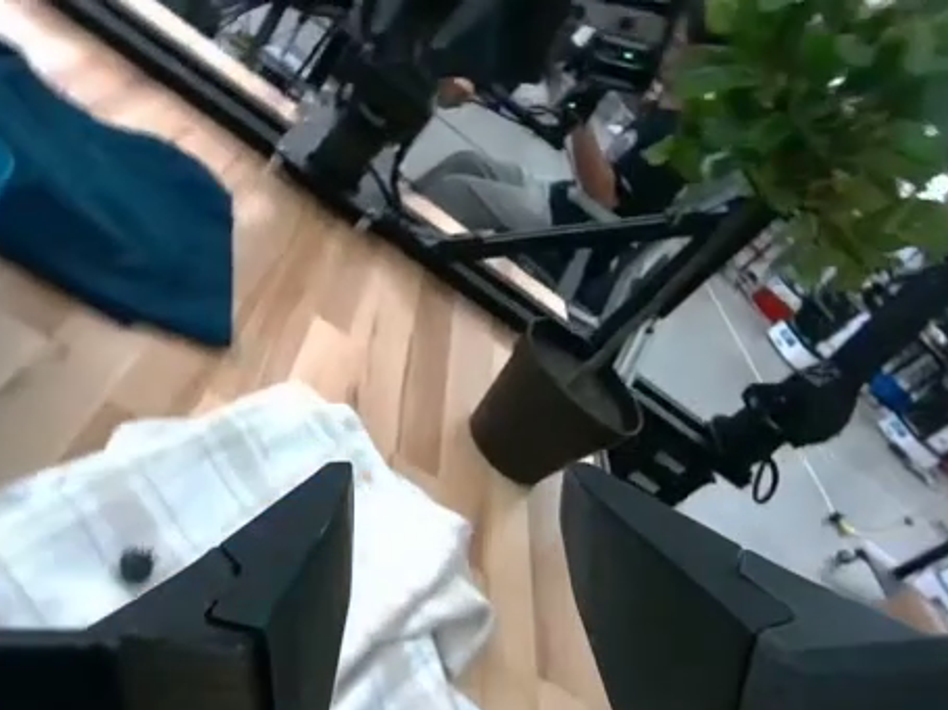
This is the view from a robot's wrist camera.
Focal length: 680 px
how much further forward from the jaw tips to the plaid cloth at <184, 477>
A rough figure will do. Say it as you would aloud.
Twenty centimetres.
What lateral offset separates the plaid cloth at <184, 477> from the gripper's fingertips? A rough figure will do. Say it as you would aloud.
Left by twelve centimetres.
